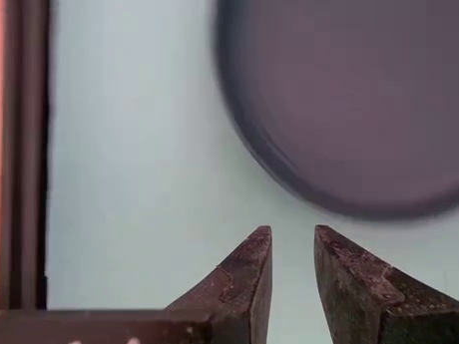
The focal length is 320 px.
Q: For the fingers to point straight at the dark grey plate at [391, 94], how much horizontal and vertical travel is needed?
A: right by 0.060 m; up by 0.040 m
